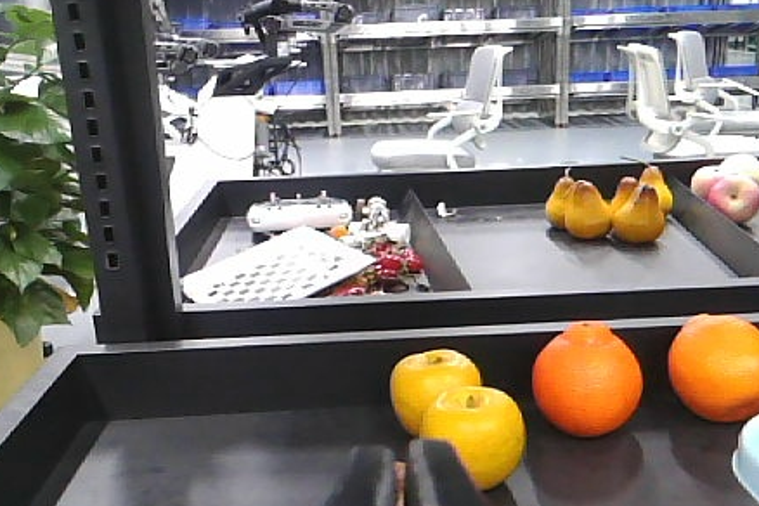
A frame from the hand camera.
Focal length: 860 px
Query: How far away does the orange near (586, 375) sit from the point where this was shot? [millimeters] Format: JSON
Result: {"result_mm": 710}
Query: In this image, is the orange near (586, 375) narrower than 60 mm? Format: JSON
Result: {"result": false}
